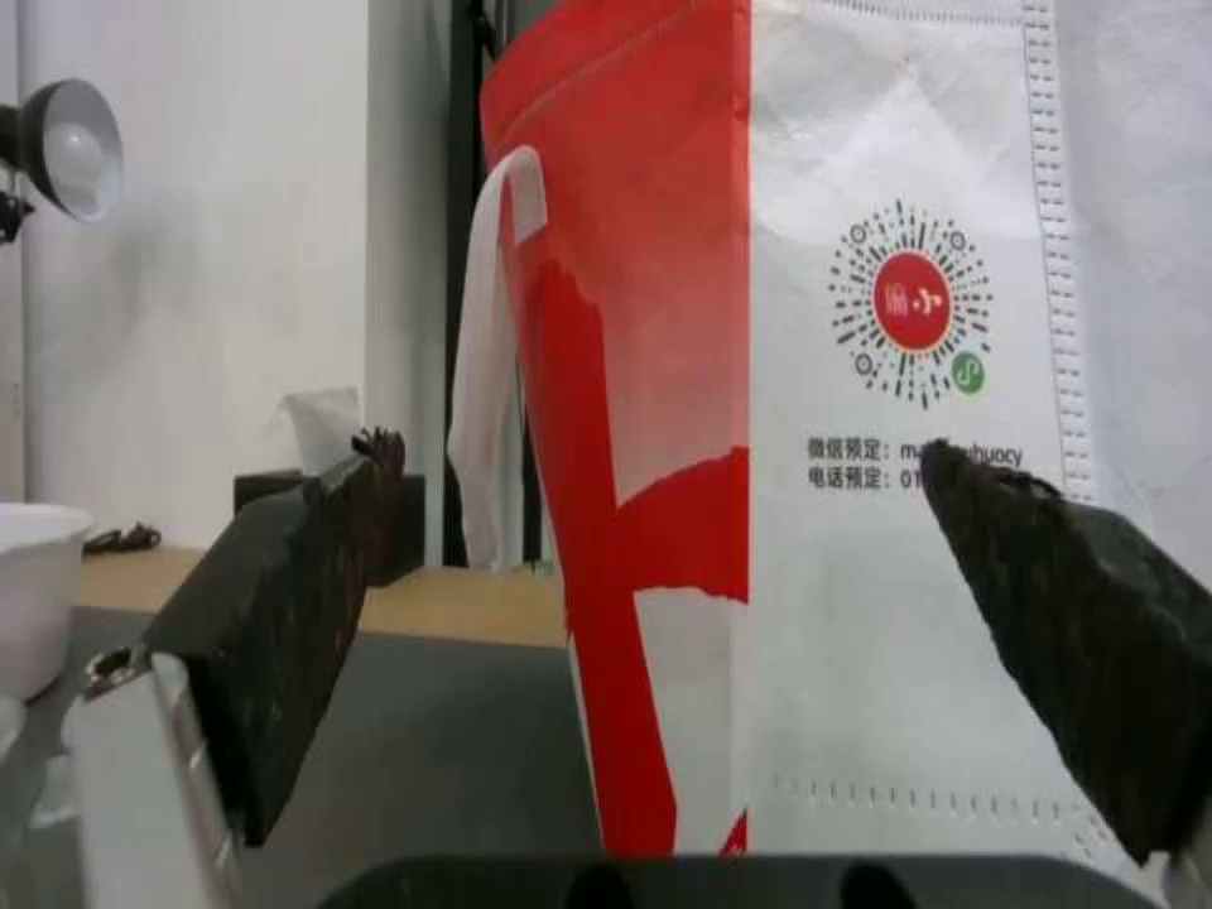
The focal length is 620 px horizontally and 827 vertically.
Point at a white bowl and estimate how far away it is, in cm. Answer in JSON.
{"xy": [32, 604], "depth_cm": 41.5}
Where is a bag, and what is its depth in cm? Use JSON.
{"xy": [772, 256], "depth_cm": 18.0}
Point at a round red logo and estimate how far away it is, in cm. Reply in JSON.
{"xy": [910, 301], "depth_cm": 17.7}
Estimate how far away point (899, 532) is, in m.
0.17
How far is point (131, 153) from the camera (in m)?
0.90
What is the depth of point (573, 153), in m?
0.22
